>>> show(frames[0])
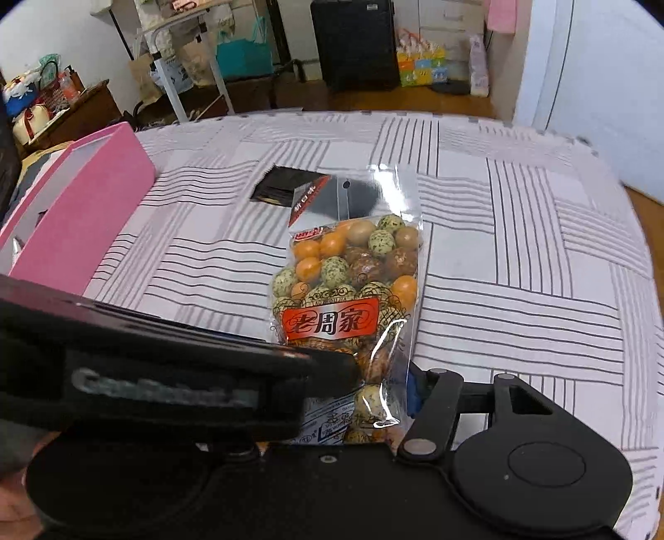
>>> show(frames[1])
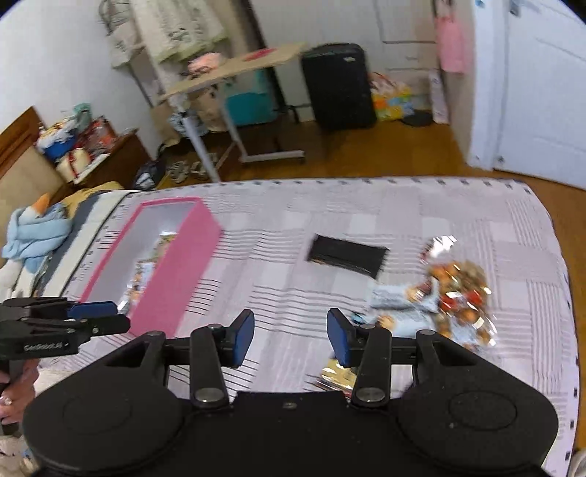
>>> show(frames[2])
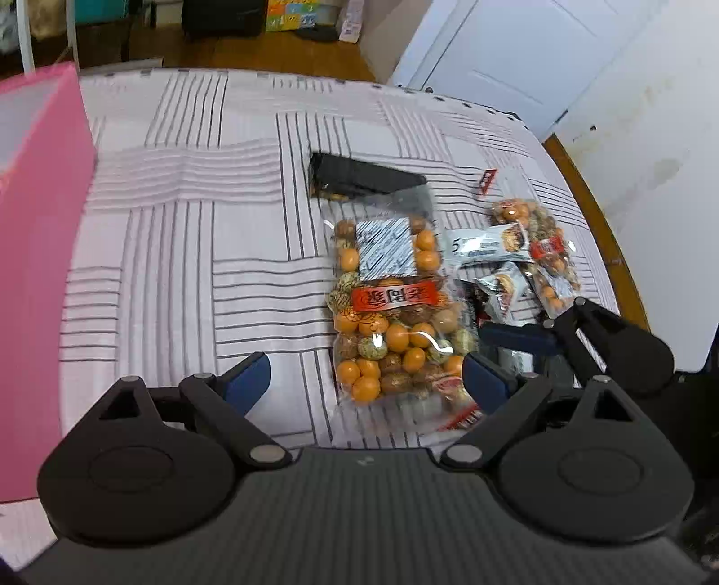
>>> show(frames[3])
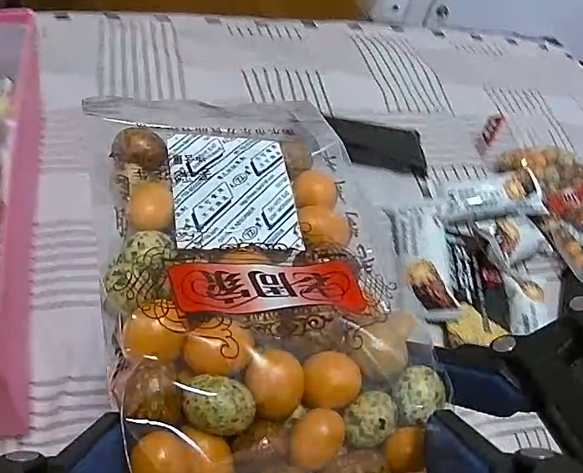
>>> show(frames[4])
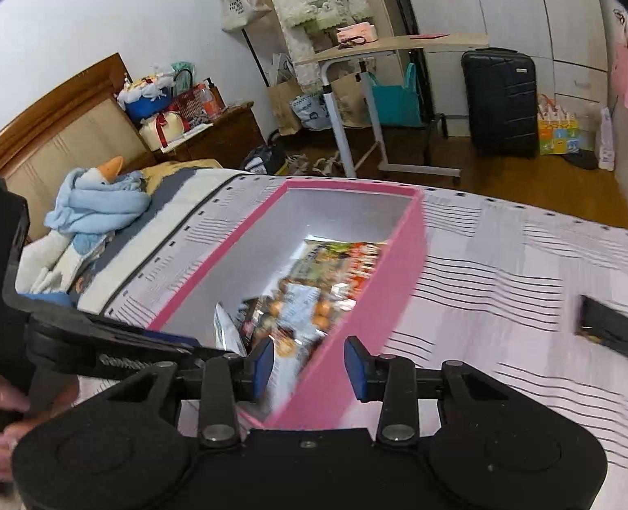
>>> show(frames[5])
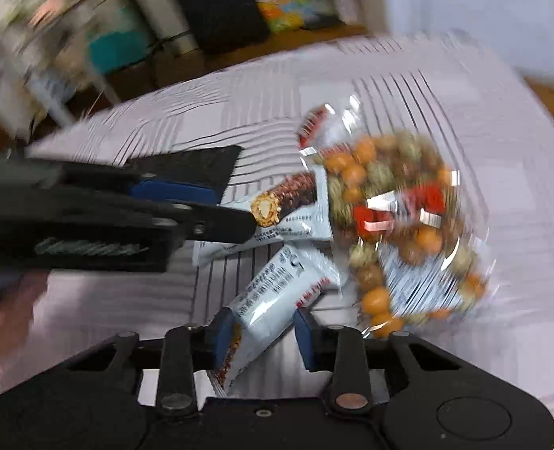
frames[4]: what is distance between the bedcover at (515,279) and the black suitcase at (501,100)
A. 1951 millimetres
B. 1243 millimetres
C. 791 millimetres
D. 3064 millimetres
B

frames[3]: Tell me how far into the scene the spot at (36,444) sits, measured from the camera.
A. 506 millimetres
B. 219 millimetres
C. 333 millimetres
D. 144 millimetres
C

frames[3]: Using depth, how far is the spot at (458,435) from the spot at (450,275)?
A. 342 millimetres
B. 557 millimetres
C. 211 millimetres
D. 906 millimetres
A

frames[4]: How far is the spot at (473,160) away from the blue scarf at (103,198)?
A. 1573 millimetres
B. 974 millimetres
A

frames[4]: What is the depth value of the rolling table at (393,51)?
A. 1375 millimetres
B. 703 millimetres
B

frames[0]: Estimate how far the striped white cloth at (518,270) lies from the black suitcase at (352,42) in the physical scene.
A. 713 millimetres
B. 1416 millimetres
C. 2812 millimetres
B

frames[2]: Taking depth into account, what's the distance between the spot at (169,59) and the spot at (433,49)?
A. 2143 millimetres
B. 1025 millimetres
B

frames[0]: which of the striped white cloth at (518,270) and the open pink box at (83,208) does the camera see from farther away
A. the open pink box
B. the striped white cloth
A

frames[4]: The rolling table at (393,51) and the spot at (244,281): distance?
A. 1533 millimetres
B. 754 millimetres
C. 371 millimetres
B

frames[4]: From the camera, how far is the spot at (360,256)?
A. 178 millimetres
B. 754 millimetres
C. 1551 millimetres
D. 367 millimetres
D

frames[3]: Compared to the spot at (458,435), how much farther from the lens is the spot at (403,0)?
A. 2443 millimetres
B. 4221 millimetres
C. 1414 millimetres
C

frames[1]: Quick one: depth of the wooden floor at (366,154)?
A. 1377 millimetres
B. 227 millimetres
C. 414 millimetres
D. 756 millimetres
A

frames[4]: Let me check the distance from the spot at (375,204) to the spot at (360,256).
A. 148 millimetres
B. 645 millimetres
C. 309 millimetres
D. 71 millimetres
D

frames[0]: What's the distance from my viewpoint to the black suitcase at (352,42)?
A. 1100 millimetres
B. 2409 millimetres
A

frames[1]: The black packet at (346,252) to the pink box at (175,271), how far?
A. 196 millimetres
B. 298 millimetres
B

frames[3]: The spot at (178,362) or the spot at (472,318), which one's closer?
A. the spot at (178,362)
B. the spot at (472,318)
A

